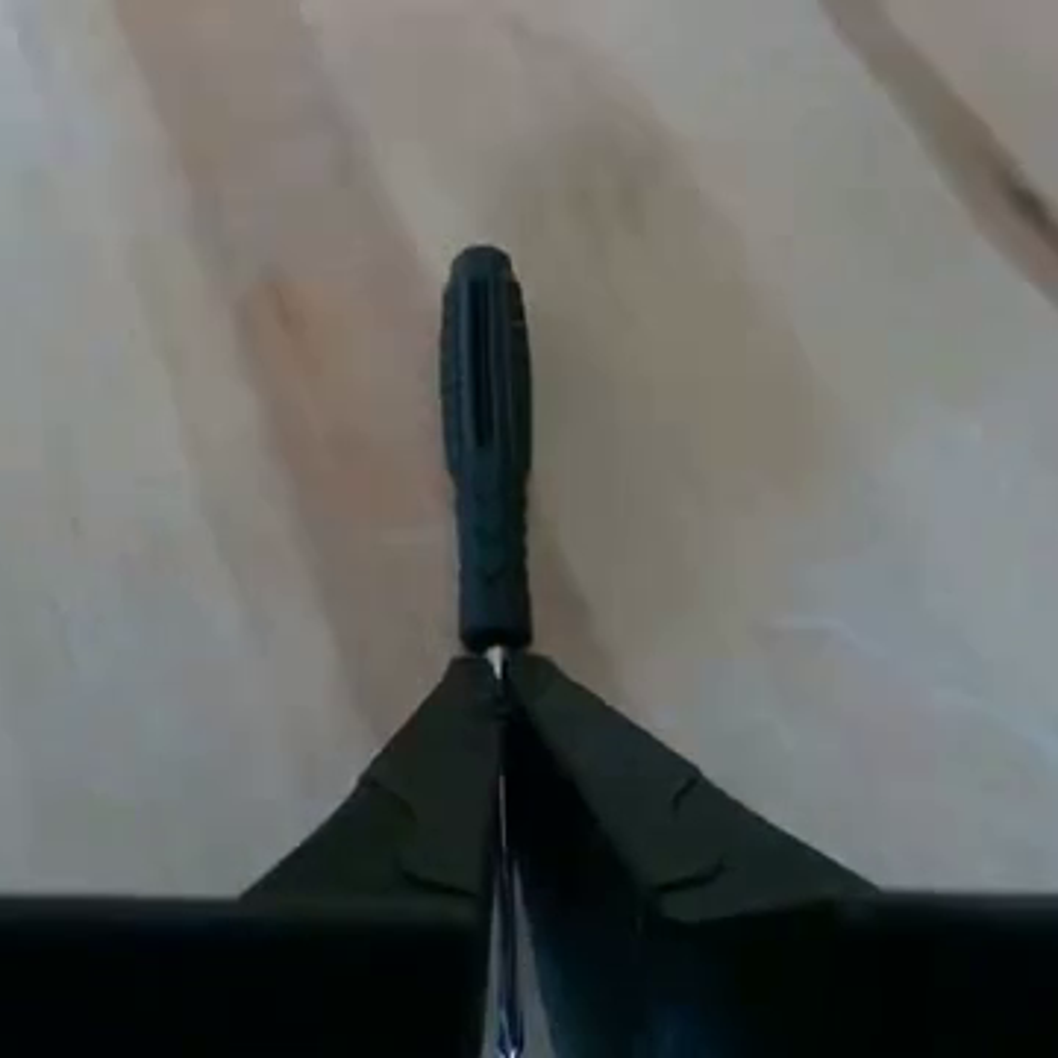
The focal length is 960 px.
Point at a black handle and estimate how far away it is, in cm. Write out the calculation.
Position in the image: (486, 324)
Edges: (448, 449), (530, 449)
Size in pixels = 530 − 448 = 82 px
Actual size ≈ 1.0 cm
Distance = focal length × actual size / size in pixels = 960 × 1.0 / 82 = 11.7 cm
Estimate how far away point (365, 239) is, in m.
0.138
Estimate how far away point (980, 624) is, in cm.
11.1
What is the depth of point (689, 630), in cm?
11.3
